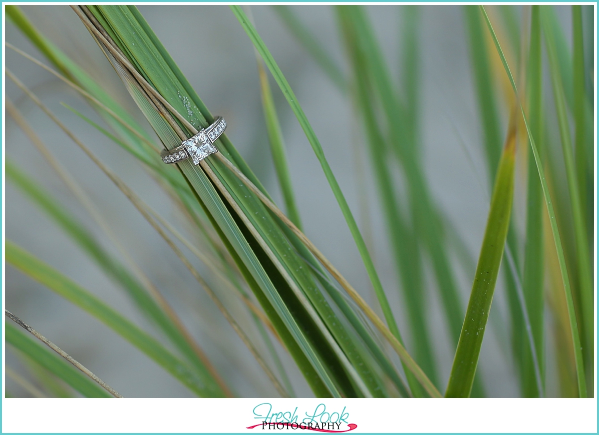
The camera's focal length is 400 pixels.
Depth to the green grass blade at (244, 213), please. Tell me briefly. 11.2 centimetres from the camera.
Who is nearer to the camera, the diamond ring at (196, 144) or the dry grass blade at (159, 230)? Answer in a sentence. It's the diamond ring.
